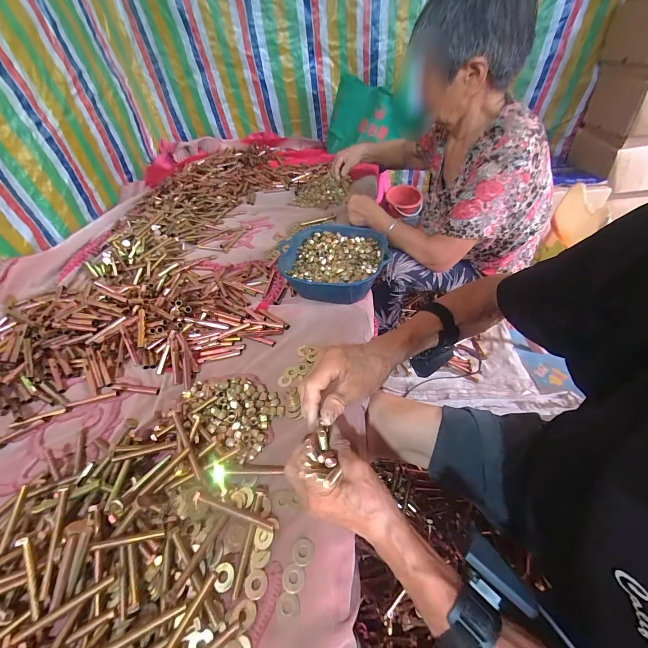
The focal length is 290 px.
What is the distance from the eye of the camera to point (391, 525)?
30.3 cm

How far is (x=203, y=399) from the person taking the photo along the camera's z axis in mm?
465

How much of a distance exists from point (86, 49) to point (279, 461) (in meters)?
1.38

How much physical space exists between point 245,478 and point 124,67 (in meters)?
1.44

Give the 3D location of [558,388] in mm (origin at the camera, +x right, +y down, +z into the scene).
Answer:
(747, 205, 933)

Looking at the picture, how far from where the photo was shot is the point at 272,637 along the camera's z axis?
0.951 ft

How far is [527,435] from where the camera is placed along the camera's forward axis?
471 mm

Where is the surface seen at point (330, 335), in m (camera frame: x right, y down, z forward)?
(0.014, 0.023, 0.577)

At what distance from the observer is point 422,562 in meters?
0.29

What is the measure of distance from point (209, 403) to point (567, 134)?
173.6 cm

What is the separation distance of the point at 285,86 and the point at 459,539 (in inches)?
60.07

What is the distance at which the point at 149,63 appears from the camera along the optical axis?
109.1 cm

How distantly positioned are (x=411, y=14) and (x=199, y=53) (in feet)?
2.54

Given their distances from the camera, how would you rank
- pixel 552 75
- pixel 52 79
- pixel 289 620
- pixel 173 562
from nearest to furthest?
1. pixel 289 620
2. pixel 173 562
3. pixel 52 79
4. pixel 552 75

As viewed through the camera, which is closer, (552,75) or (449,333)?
(449,333)

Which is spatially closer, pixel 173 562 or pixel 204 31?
pixel 173 562

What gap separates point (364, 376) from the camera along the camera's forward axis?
34.9cm

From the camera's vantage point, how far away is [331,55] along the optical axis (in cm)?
114.3

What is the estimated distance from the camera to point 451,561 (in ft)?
1.77

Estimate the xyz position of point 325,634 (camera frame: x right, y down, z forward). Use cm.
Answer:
(0.1, 30.9, 29.2)

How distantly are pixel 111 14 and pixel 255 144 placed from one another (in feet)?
1.85

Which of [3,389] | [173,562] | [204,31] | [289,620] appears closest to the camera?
[289,620]

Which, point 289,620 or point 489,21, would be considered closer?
point 289,620
